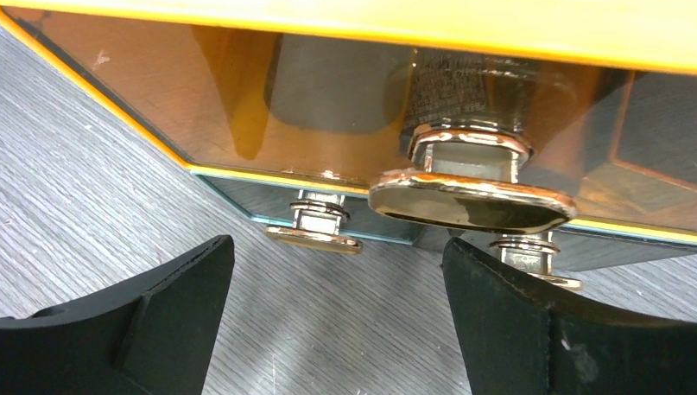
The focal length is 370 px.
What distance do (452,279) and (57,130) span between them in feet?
0.765

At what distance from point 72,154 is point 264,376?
16.5cm

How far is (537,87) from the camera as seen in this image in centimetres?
5.5

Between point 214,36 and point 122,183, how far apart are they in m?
0.183

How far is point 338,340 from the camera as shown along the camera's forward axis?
0.576ft

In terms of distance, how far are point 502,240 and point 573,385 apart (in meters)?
0.076

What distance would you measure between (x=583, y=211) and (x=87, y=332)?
0.120 meters

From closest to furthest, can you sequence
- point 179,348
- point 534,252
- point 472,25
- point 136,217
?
point 472,25 < point 179,348 < point 534,252 < point 136,217

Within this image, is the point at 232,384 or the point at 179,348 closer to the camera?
the point at 179,348

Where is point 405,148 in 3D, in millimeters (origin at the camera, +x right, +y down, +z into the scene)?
(13, -11, 83)

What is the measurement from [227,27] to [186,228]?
0.535ft

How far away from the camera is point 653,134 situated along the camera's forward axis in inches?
2.46

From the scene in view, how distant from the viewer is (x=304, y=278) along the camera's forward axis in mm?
185

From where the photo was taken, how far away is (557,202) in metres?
0.066

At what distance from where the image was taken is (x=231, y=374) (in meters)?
0.173

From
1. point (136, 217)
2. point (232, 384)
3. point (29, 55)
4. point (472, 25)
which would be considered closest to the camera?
point (472, 25)

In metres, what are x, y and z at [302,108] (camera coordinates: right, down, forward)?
(-0.009, -0.017, 0.072)

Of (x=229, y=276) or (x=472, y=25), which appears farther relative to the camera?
(x=229, y=276)

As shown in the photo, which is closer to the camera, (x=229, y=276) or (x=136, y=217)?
(x=229, y=276)

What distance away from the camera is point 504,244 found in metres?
0.137

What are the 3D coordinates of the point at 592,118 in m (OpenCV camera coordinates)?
(0.040, -0.013, 0.061)

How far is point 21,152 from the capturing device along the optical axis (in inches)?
8.31

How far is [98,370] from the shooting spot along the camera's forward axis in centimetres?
6.7
